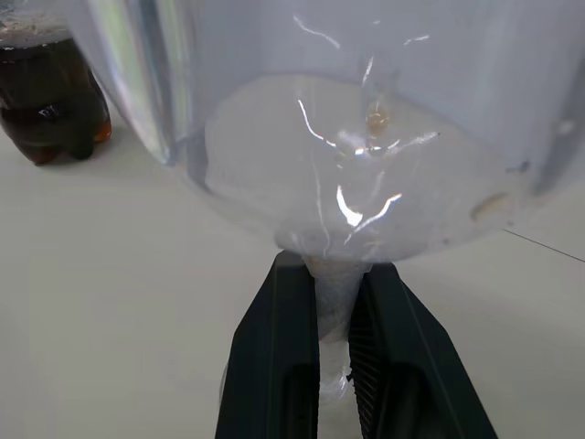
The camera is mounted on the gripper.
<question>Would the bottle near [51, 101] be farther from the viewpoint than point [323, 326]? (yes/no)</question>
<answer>Yes</answer>
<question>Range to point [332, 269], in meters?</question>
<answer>Looks like 0.065 m.</answer>
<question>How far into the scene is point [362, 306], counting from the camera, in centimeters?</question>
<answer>It's roughly 7.0 cm from the lens.</answer>
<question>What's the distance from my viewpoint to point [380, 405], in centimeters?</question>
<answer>Roughly 6.3 cm.</answer>
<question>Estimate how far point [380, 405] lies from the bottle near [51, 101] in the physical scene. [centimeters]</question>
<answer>About 23.9 cm.</answer>
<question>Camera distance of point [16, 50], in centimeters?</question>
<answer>18.8 cm or so.</answer>
